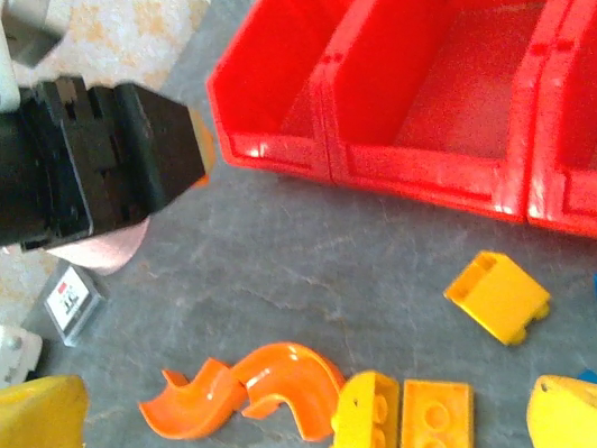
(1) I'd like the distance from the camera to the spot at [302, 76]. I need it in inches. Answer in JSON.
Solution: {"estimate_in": 15.6}
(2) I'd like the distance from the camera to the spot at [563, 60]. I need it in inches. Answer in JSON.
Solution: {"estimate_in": 6.8}
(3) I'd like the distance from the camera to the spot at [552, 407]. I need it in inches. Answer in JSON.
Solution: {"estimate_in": 3.3}
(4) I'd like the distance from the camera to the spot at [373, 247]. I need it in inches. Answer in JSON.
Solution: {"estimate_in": 11.1}
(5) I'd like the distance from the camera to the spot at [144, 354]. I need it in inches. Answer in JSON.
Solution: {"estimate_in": 14.3}
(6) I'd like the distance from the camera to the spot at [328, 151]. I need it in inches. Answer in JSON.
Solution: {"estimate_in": 10.9}
